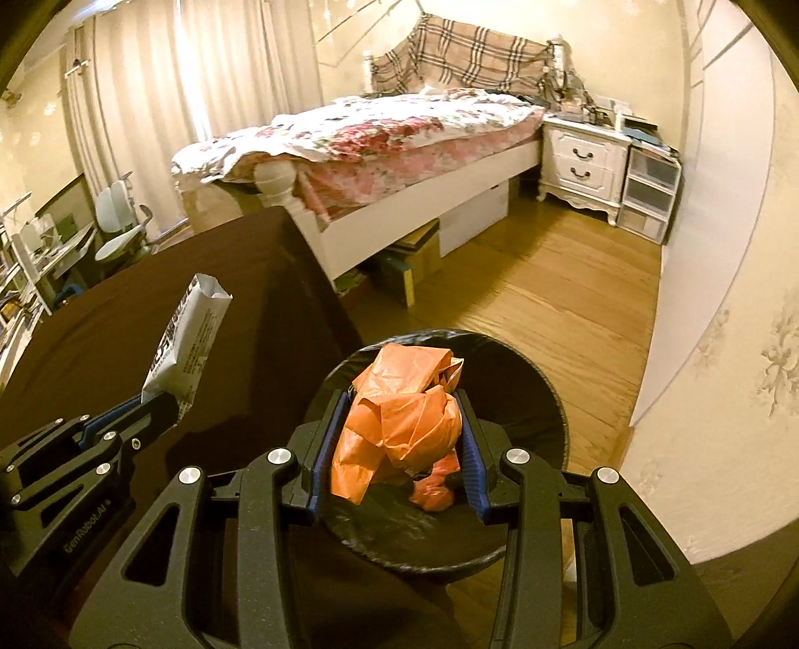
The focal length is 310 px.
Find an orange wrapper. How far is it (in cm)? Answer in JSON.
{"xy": [403, 420], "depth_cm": 9.1}
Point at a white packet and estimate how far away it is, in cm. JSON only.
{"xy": [176, 370], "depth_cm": 11.7}
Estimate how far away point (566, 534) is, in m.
0.49
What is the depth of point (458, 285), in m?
1.16
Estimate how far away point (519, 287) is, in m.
1.12
